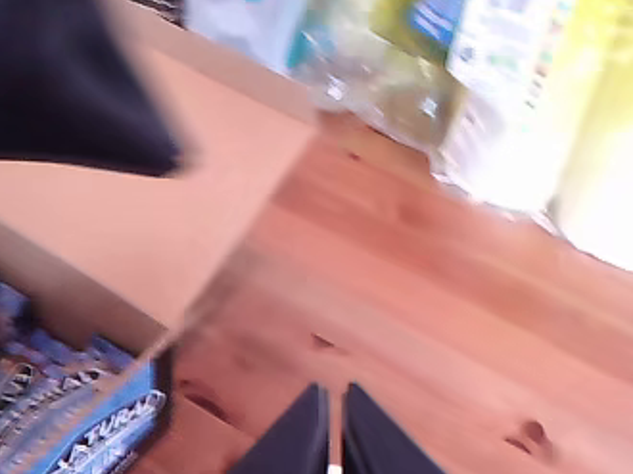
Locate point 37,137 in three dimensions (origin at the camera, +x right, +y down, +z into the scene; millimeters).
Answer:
(-77, -28, 240)

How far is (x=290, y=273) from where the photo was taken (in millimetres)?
633

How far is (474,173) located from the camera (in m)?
0.70

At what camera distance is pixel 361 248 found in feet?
2.18

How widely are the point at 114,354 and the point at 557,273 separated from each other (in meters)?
0.34

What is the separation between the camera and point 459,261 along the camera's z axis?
66.3cm

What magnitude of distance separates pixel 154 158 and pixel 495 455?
1.152 feet

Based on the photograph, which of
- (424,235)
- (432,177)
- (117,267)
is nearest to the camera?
(117,267)

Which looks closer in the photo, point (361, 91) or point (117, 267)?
point (117, 267)

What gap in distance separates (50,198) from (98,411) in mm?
146

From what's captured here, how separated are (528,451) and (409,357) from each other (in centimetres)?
9.7

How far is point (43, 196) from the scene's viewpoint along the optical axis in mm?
512

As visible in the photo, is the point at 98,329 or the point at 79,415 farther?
the point at 98,329

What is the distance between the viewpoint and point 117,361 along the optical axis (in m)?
0.49

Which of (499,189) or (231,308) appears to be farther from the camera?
(499,189)

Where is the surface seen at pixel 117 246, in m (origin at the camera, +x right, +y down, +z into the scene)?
(-0.112, 0.005, 0.489)

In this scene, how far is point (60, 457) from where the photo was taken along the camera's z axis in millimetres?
416

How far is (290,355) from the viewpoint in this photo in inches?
22.60

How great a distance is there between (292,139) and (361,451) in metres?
0.40

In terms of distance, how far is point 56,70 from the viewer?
0.707 ft

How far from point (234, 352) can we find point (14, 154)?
0.35 m

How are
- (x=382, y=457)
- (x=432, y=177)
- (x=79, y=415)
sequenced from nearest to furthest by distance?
(x=382, y=457)
(x=79, y=415)
(x=432, y=177)

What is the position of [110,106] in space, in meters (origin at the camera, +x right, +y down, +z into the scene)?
(-0.057, -0.036, 0.238)
